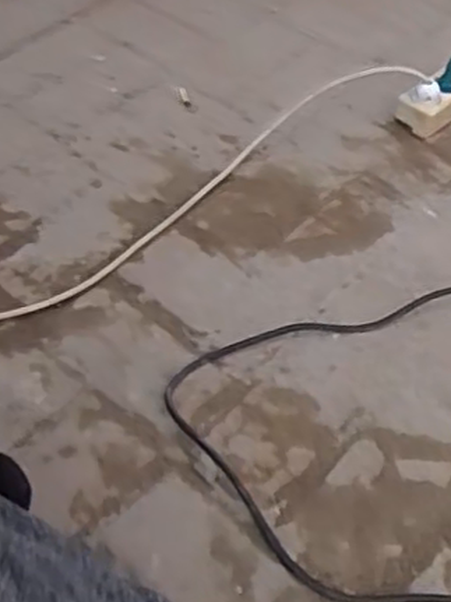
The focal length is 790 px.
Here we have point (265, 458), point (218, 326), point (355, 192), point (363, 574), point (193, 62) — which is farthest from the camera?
point (193, 62)

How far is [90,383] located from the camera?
814mm

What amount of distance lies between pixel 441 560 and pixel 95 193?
576 mm

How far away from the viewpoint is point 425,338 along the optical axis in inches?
32.94

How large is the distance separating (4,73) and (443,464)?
85.6 centimetres

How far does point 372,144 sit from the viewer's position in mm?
1031

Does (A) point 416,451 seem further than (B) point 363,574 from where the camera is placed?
Yes

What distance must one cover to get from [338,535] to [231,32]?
80.6cm

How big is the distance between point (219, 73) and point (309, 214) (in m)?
0.323

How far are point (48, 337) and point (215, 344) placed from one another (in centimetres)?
18.2

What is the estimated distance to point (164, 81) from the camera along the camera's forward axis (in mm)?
1138

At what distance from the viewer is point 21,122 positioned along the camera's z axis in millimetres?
1095

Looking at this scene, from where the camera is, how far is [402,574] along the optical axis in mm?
686

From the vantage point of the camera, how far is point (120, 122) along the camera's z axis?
1.084 meters

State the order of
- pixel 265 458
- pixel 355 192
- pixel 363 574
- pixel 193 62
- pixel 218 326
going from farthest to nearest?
pixel 193 62 > pixel 355 192 > pixel 218 326 > pixel 265 458 > pixel 363 574

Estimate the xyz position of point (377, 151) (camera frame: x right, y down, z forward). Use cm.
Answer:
(19.9, -19.7, 102.3)

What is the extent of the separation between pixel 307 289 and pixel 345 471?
0.214 metres

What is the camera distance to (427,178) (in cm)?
98.7

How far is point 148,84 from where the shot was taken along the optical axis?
44.77 inches

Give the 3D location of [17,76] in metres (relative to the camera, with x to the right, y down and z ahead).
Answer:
(-0.321, -0.346, 1.170)

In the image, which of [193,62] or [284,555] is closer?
[284,555]

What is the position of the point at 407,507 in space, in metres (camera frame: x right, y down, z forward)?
(0.158, 0.177, 0.723)

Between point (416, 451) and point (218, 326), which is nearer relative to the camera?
point (416, 451)
